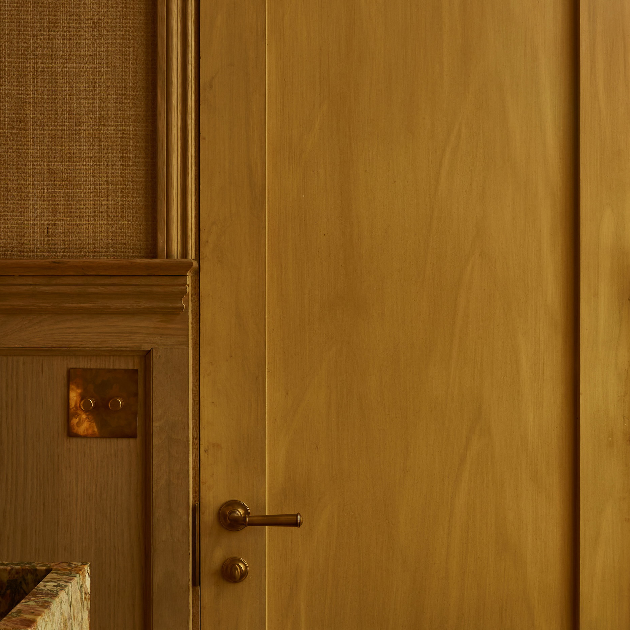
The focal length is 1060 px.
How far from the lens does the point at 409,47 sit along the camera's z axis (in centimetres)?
198

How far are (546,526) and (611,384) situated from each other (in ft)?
0.96

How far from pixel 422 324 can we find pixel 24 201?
30.9 inches

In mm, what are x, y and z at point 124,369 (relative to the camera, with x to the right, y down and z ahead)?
(-355, 100, 1987)

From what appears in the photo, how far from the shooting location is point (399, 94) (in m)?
1.98

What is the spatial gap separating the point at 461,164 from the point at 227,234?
0.46 metres

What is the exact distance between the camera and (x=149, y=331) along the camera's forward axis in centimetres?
197

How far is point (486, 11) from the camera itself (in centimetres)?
197

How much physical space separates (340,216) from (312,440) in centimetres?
43

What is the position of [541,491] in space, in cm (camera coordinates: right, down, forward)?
(42, 33, 200)

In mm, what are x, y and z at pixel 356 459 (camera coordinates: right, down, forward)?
(79, 269, 1997)

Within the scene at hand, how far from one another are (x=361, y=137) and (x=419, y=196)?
0.51ft

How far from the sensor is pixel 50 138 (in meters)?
1.99

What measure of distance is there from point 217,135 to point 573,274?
72 centimetres

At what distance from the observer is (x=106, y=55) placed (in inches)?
77.9

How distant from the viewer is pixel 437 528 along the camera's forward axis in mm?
1997

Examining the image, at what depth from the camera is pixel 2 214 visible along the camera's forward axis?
1994mm

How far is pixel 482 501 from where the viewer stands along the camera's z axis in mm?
1995
